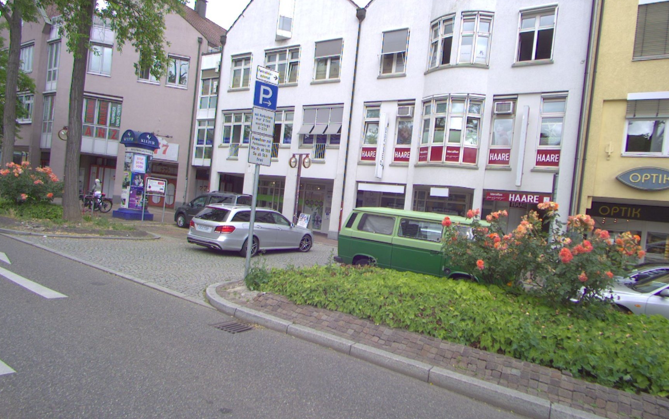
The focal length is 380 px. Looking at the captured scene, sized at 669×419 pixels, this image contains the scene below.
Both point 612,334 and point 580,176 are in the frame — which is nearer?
point 612,334

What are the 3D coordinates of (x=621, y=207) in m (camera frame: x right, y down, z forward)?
(11.81, -0.06, 15.52)

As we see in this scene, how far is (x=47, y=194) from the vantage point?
529 inches

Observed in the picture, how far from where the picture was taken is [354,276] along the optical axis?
7.17 m

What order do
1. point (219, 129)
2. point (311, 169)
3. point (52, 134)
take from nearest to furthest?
point (311, 169) < point (219, 129) < point (52, 134)

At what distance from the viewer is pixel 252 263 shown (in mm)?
10709

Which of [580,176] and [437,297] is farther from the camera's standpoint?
[580,176]

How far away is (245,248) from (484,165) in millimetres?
10672

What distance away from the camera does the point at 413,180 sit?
17907 millimetres

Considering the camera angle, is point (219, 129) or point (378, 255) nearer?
point (378, 255)

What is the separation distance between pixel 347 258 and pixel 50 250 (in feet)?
22.2

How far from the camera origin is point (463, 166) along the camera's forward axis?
16.4 meters

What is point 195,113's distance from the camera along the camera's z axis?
1114 inches

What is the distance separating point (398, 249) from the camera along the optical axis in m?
9.19

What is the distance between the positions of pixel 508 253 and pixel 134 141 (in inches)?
697

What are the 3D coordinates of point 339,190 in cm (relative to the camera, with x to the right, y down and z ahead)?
(26, -96, 2007)

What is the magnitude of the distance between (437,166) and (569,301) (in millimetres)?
12281

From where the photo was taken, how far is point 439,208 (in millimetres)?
20035

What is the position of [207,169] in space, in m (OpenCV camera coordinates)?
(-9.95, -2.99, 30.63)

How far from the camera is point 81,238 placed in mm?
10773

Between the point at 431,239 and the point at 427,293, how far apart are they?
5.22 meters

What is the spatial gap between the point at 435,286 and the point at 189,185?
25476 millimetres

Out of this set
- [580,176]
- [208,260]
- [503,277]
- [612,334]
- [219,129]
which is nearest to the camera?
[612,334]
